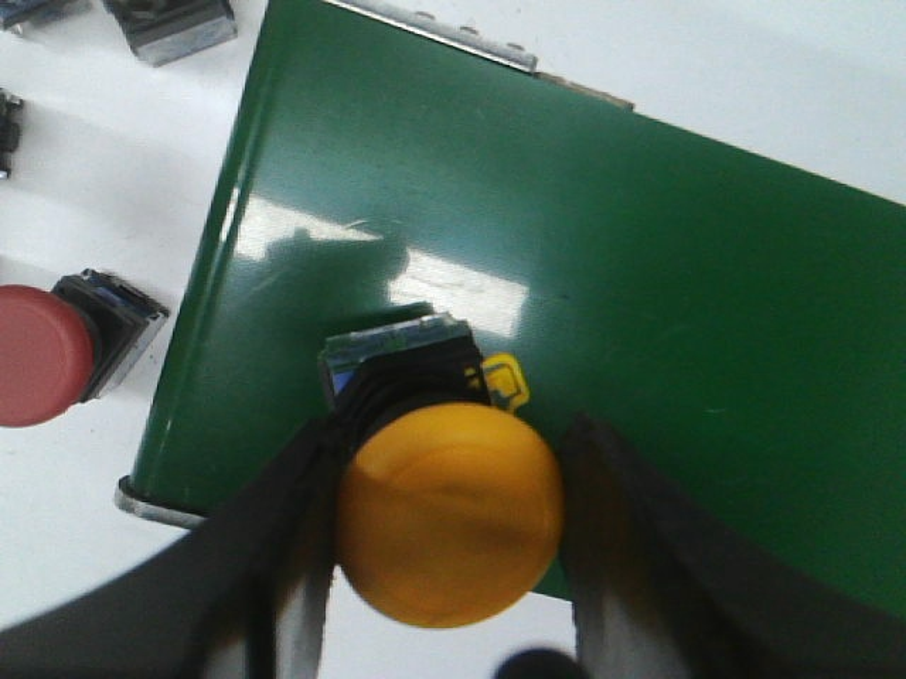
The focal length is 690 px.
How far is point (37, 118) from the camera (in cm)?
25.3
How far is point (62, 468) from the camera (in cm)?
26.2
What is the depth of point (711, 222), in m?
0.22
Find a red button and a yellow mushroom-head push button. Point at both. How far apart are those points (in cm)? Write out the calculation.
Red button: pixel (46, 340), depth ≈ 18.6 cm
Yellow mushroom-head push button: pixel (450, 498), depth ≈ 11.2 cm
Difference across the image ≈ 11.0 cm
Depth difference = 18.6 − 11.2 = 7.4 cm
Straight-line distance = √(difference across the image² + depth difference²) = √(11.0² + 7.4²) = 13.3 cm
